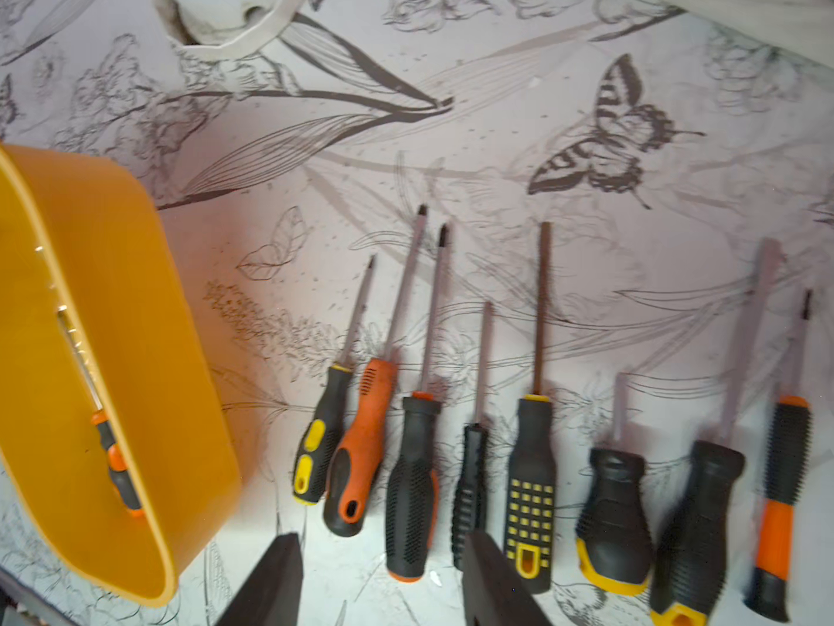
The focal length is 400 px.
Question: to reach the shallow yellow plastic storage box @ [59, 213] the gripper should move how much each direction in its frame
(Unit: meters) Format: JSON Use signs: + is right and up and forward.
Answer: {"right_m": -0.141, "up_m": 0.054, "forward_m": 0.111}

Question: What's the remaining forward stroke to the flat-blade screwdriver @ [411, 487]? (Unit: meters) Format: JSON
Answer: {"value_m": 0.100}

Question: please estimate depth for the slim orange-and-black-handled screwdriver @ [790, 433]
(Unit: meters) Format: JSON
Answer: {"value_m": 0.185}

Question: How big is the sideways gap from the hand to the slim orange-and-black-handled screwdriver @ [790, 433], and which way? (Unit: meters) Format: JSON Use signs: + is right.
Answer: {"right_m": 0.191}

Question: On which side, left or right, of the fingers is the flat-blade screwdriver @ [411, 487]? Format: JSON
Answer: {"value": "right"}

